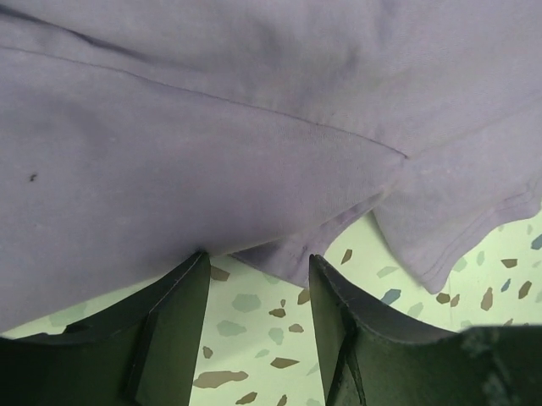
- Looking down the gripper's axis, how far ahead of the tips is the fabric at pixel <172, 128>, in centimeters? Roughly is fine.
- 4 centimeters
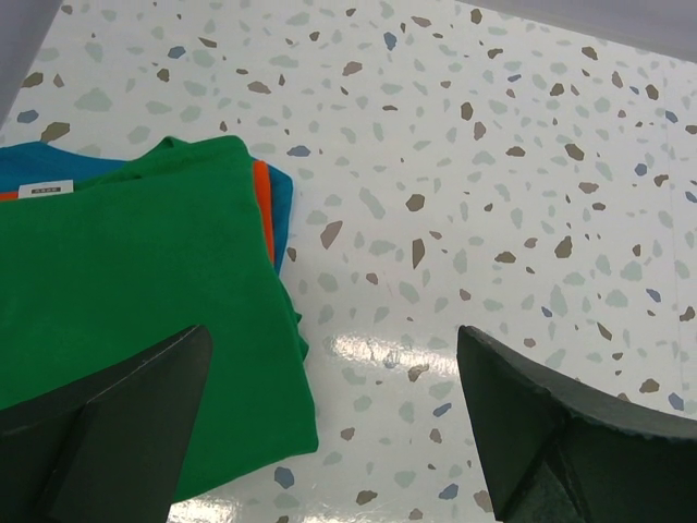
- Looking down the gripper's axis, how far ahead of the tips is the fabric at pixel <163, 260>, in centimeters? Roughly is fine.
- 9 centimeters
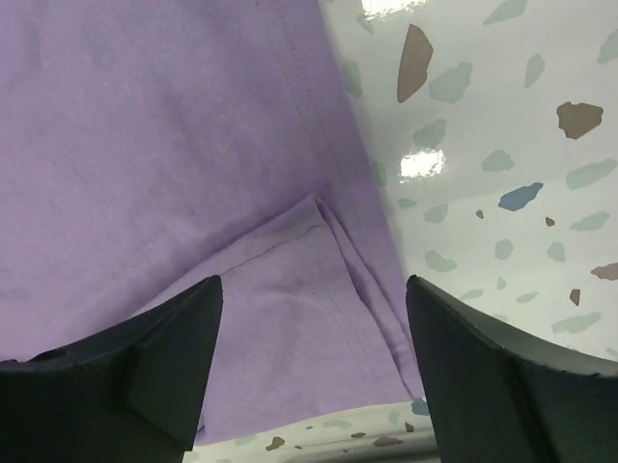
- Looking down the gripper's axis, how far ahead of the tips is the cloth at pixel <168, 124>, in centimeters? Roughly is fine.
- 5 centimeters
